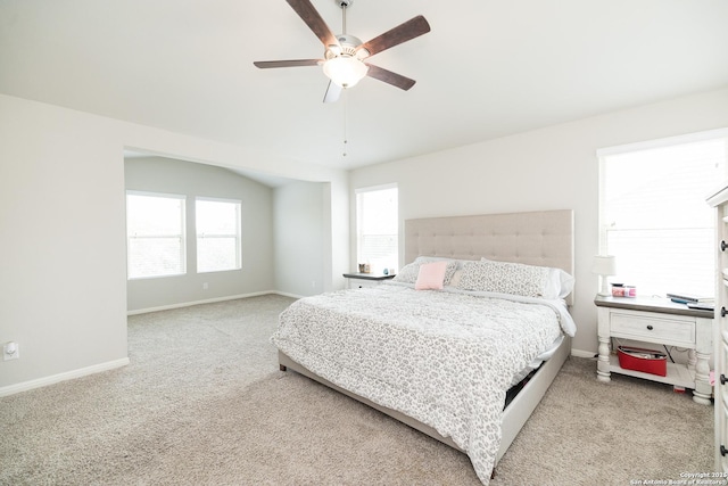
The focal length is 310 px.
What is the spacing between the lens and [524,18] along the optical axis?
5.72 ft

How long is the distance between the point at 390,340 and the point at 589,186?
267 cm

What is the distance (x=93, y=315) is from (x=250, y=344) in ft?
4.97

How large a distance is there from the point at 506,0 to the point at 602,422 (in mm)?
2625

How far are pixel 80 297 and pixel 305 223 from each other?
3.80m

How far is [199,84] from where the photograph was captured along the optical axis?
2.47 metres

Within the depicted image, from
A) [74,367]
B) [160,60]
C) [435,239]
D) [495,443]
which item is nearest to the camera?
[495,443]

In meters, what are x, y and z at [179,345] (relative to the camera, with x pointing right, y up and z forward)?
(-2.18, -1.21, 3.63)

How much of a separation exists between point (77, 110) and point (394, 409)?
3.79 m

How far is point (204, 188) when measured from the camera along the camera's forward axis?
5.97m

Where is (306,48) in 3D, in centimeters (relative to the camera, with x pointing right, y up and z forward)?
(-38, 129, 203)

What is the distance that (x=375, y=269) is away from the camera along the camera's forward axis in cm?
505

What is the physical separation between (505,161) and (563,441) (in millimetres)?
2847

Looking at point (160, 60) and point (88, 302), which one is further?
point (88, 302)

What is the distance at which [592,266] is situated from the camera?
9.73 ft

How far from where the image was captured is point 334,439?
6.17ft

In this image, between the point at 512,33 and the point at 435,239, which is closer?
the point at 512,33

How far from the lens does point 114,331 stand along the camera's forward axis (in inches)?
121

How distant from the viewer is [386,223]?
5.00m

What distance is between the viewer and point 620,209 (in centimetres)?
299

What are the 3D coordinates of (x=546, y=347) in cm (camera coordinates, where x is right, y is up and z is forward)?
(132, -76, 223)

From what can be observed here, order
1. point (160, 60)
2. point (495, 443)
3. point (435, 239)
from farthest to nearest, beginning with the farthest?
point (435, 239)
point (160, 60)
point (495, 443)

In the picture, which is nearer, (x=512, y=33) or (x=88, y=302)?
(x=512, y=33)
